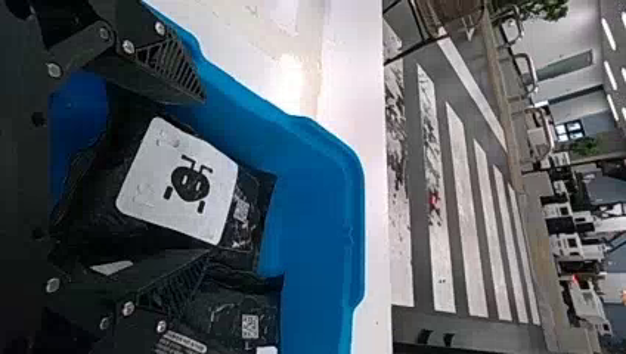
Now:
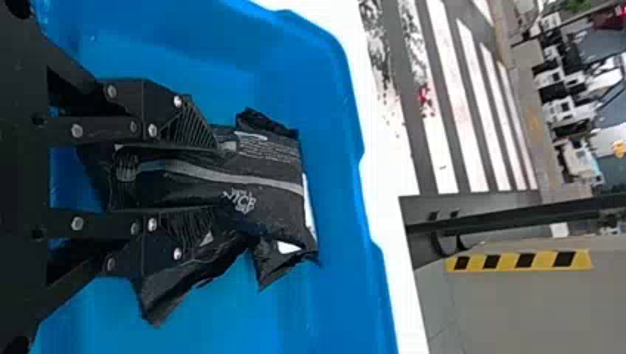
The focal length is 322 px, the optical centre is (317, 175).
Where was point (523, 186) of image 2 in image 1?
[525, 319]
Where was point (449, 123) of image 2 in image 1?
[455, 236]
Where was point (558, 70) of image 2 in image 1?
[566, 205]
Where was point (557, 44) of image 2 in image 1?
[565, 181]
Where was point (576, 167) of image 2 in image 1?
[583, 310]
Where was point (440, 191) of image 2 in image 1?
[437, 307]
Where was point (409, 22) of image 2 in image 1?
[429, 133]
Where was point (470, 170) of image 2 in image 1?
[470, 290]
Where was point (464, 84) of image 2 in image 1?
[473, 200]
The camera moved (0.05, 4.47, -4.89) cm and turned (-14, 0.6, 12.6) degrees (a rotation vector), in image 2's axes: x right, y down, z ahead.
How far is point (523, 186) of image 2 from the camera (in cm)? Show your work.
In image 1: (525, 319)
Lens distortion: small
Corrected for the turn = (525, 319) rotated by (14, -0.6, -12.6) degrees = (525, 188)
Disparity in x = 525 - 523 = 2 px, too small to triangulate
Estimated depth ≈ 434.1 cm
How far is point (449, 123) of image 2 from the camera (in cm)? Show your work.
In image 1: (455, 236)
Lens distortion: small
Corrected for the turn = (455, 236) rotated by (14, -0.6, -12.6) degrees = (452, 126)
Disparity in x = 452 - 449 = 3 px, too small to triangulate
Estimated depth ≈ 286.3 cm
